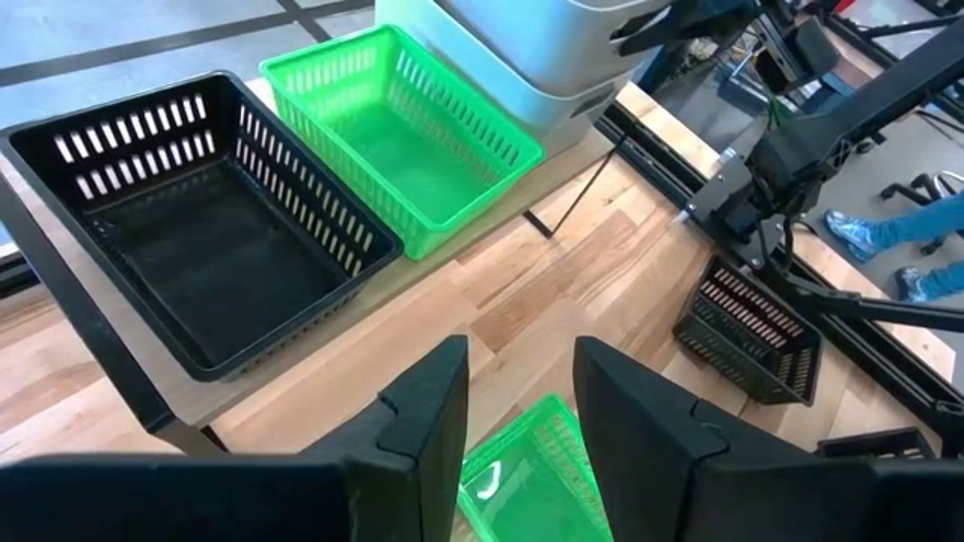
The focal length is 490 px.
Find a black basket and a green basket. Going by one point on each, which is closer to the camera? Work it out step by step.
Black basket: pixel (222, 226), depth ~ 28.8 cm
Green basket: pixel (402, 128), depth ~ 37.7 cm
Depths: 28.8 < 37.7
Answer: black basket
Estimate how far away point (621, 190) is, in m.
0.66
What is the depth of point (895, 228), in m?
2.12
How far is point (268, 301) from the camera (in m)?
0.27
